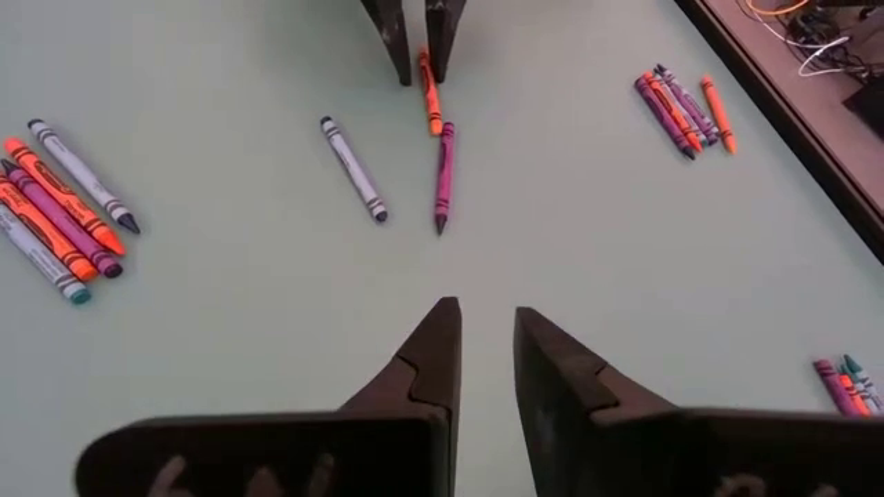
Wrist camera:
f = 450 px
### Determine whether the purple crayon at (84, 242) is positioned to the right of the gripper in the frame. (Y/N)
N

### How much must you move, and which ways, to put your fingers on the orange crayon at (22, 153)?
left by 225 mm, up by 23 mm and forward by 129 mm

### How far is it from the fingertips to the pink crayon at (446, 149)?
208 mm

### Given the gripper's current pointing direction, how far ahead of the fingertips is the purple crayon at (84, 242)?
100 mm

